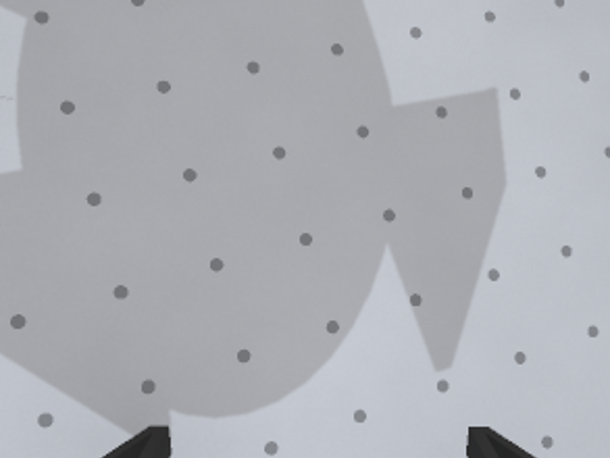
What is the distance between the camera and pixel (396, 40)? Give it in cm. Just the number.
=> 13.7
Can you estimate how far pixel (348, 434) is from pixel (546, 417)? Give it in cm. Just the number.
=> 5.2
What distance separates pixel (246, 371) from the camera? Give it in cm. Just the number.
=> 11.8
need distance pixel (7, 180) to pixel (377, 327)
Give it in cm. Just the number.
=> 9.1
